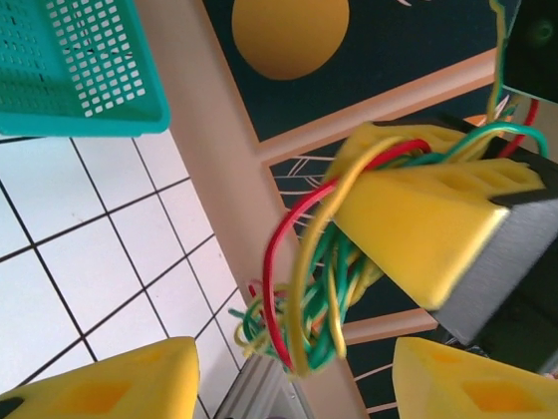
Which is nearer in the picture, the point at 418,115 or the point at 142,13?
the point at 418,115

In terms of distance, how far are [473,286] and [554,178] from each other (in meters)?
0.043

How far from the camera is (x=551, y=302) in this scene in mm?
128

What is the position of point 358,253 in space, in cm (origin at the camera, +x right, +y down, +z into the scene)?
(2.3, 1.3, 11.4)

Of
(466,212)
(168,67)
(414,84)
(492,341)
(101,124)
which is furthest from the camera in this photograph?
(168,67)

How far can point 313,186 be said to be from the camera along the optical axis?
646 mm

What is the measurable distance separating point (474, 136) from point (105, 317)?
40.7 cm

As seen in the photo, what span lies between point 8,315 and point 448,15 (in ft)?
1.990

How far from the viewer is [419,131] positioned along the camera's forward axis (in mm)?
135

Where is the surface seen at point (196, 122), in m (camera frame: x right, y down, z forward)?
(-0.138, -0.147, 0.669)

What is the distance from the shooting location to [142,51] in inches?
17.27

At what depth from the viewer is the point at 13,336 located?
33.3 centimetres

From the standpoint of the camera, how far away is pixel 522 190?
10.5 centimetres

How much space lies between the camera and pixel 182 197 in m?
0.606

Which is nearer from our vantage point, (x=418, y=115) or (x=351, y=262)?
(x=351, y=262)

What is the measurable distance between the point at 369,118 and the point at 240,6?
260 millimetres

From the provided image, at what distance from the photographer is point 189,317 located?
0.540m

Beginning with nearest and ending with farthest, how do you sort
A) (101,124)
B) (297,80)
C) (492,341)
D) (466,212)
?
(466,212), (492,341), (101,124), (297,80)

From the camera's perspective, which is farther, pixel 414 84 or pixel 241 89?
pixel 241 89

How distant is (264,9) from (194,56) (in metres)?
0.135

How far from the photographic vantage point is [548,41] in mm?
131

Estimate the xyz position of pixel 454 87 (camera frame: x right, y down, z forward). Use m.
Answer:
(0.248, -0.172, 0.546)

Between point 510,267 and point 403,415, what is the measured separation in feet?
0.181
